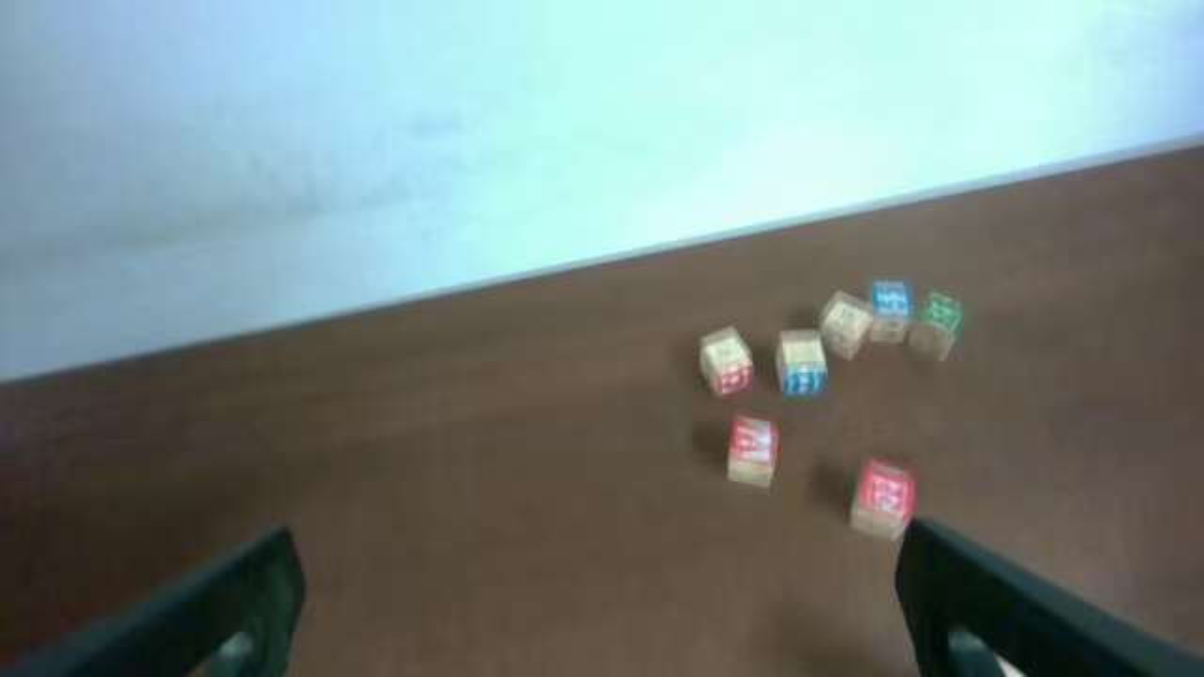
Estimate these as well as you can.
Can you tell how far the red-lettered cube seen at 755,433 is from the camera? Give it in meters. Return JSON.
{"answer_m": 0.43}
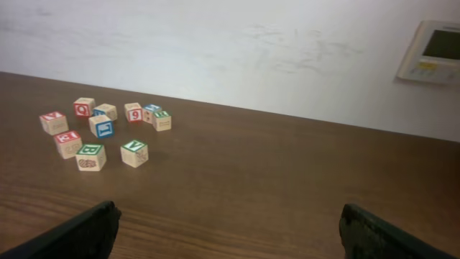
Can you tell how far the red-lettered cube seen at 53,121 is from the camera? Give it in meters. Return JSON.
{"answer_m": 0.42}
